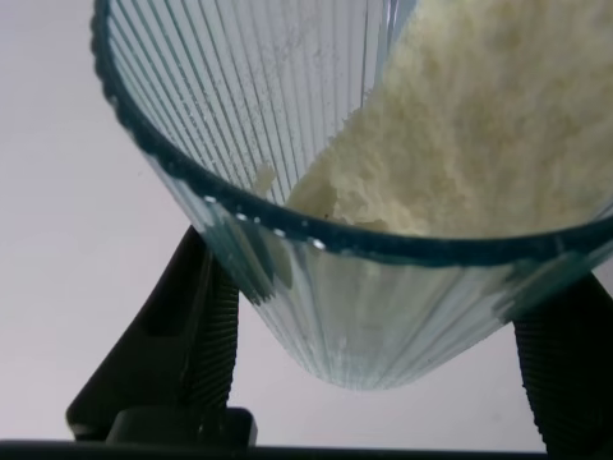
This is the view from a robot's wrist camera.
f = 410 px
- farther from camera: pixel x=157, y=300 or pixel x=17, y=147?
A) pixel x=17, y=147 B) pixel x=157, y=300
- A
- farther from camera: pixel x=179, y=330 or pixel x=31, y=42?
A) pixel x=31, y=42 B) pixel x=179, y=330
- A
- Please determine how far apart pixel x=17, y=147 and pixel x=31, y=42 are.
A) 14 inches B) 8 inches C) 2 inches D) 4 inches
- D
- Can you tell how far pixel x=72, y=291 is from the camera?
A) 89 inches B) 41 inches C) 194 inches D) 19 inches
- D
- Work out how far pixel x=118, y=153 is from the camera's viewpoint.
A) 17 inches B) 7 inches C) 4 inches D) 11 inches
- A
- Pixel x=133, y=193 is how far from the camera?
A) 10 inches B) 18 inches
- B
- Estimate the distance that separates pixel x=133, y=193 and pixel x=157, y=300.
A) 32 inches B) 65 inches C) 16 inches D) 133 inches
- C
